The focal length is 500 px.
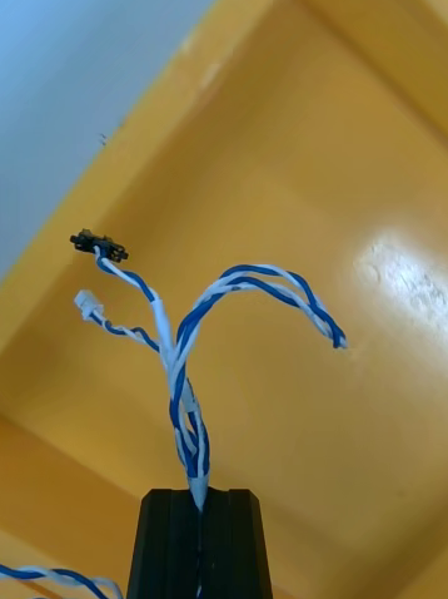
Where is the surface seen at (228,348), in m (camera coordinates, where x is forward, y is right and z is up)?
(0.277, 0.002, -0.027)

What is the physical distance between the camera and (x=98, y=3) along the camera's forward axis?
0.717ft

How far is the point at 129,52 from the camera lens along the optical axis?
22.7cm

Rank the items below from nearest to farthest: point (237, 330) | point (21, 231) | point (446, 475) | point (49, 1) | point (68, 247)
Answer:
point (68, 247)
point (49, 1)
point (21, 231)
point (237, 330)
point (446, 475)

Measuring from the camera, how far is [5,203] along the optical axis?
0.240m

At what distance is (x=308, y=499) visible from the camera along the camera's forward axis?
0.314 meters

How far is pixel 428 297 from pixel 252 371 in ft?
0.353

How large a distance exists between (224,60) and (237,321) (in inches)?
5.39

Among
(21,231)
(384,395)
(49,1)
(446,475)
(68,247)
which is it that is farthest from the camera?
(446,475)

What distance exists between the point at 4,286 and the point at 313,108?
16.9 cm

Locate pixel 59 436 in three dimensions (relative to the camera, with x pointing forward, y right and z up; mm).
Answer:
(280, -93, -77)

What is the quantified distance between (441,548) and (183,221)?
27.3cm

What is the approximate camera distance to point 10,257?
0.249 metres

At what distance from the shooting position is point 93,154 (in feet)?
0.783

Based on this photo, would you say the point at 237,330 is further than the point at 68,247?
Yes

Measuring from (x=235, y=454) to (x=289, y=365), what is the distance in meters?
0.063

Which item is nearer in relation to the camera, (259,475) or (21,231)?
(21,231)

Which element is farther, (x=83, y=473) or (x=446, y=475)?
(x=446, y=475)

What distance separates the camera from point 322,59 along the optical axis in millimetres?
239

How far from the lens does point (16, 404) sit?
0.888 feet

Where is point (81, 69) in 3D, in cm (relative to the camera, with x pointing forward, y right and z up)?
(22.6, -6.8, 11.0)

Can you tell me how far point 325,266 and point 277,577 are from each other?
206 millimetres

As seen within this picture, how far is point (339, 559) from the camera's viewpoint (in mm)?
332
